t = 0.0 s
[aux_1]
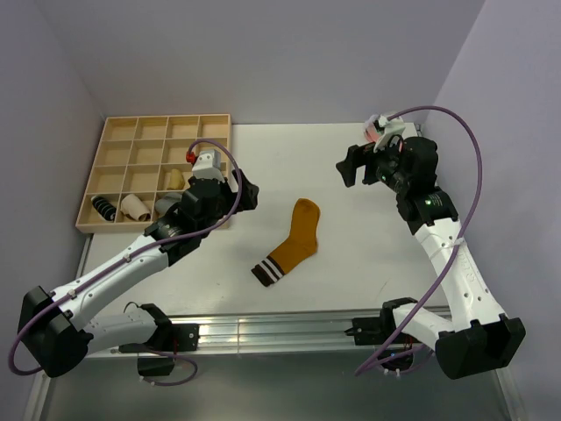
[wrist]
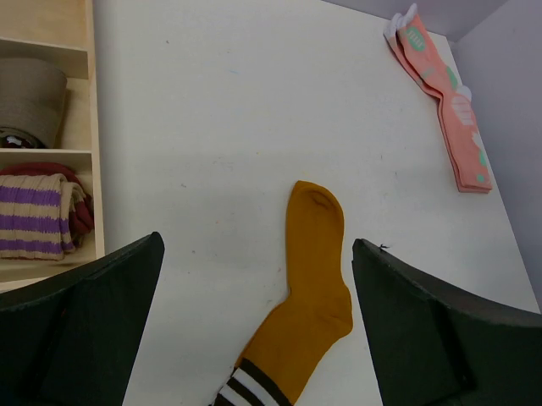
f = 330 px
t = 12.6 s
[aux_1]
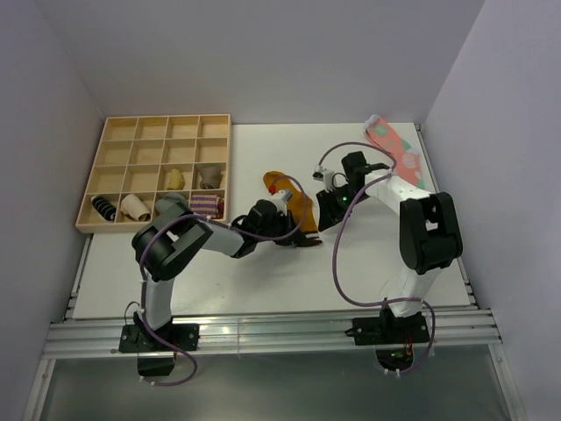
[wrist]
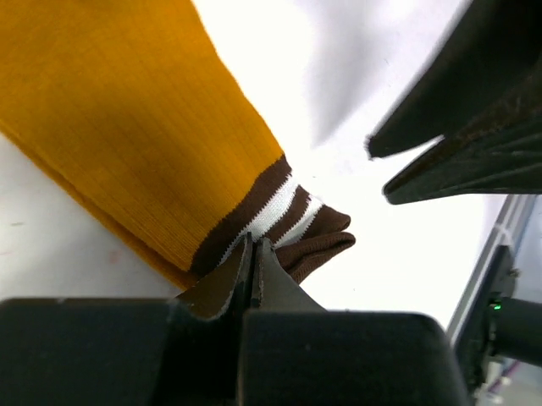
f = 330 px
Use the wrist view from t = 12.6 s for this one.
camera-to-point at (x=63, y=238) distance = 10.9 cm
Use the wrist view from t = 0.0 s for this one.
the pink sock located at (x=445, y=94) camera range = 61.6 cm
